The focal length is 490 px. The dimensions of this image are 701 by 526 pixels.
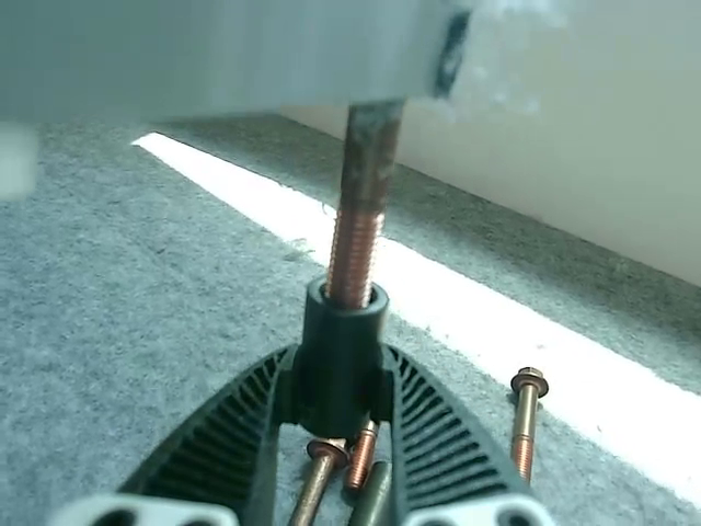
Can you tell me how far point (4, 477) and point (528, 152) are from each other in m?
0.44

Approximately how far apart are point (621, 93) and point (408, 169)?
218 mm

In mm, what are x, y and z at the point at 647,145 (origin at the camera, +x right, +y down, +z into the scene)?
(228, -95, 397)

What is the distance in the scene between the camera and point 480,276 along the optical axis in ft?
1.25

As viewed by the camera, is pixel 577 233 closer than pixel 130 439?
No

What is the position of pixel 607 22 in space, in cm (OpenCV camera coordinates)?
(18.9, -18.7, 38.4)

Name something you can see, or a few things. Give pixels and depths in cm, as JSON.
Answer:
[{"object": "black sleeve", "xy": [345, 345], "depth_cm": 11.2}]

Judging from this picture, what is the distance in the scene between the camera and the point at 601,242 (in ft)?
1.47

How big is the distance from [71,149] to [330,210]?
0.878ft

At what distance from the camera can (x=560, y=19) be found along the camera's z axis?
15.89 inches

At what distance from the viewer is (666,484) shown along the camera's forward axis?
24.6 centimetres

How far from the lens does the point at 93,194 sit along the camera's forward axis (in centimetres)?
41.9

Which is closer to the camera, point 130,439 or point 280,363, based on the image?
point 280,363

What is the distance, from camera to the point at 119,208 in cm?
40.5

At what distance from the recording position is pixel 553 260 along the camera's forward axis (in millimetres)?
416

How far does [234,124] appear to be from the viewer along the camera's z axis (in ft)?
1.95

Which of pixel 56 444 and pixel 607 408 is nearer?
pixel 56 444

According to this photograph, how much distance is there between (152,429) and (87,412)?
3.5 centimetres
